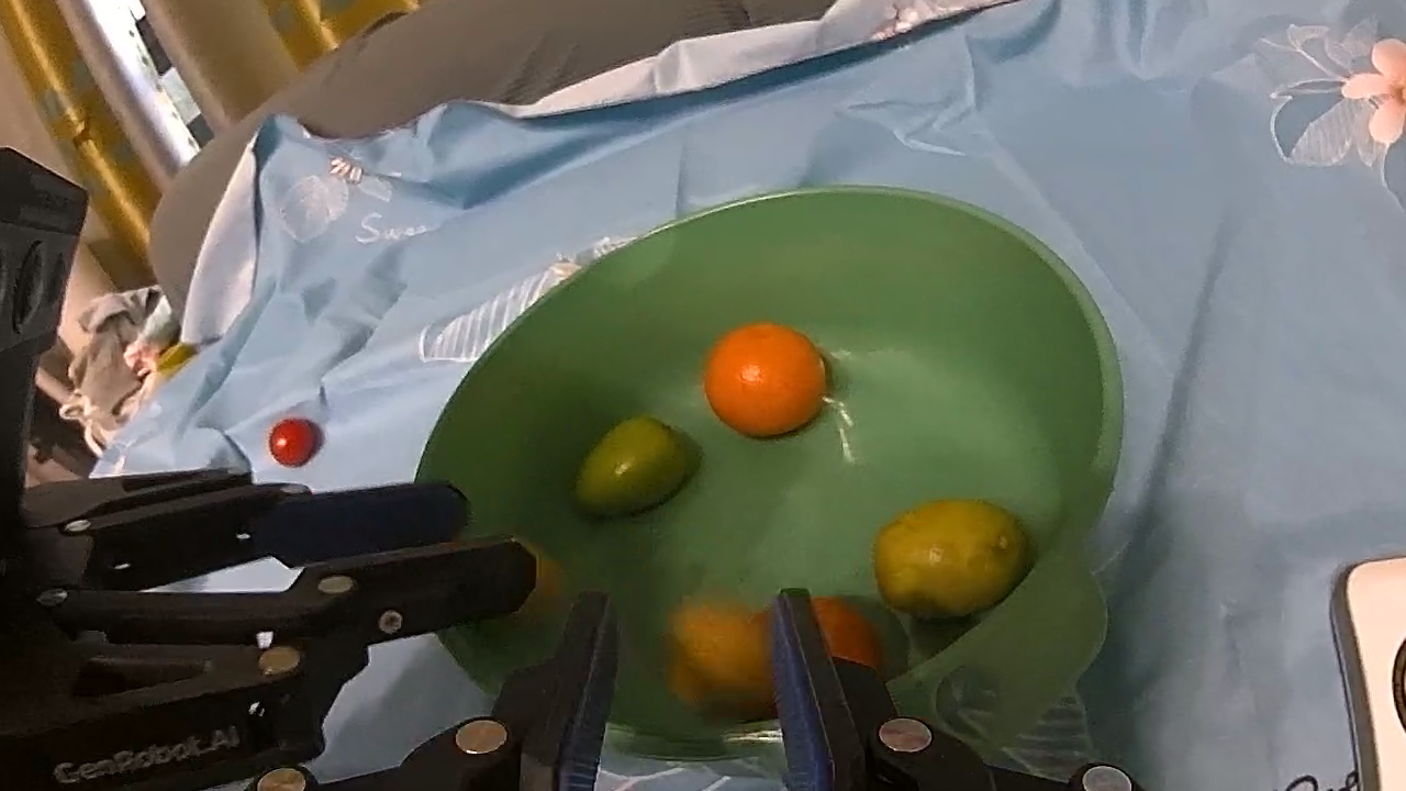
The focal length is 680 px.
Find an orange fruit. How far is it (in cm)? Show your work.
Pixel: (766, 378)
Opposite edges: (703, 380), (827, 380)
Span in pixels = 827 - 703 = 124 px
Physical span: about 4.8 cm
Distance from the camera = focal length * physical span / span in pixels = 680 * 4.8 / 124 = 26.3 cm
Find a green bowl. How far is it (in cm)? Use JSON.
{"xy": [973, 363], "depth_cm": 23.9}
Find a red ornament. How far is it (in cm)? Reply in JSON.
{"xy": [296, 437], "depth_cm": 38.5}
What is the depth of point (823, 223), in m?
0.252
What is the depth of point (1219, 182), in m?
0.291
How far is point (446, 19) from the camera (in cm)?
55.0
